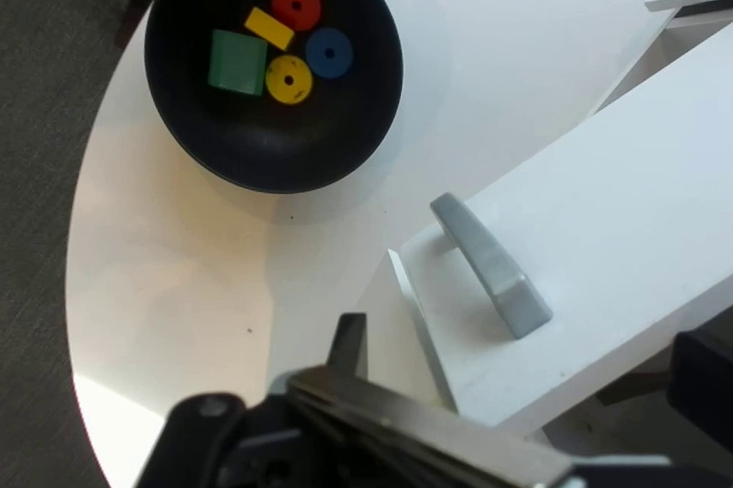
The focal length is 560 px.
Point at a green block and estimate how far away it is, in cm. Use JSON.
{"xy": [237, 63], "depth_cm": 40.2}
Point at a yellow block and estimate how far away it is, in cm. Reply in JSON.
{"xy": [269, 28], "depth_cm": 39.9}
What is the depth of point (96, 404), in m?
0.514
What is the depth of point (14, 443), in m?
1.289
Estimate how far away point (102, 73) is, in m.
1.056
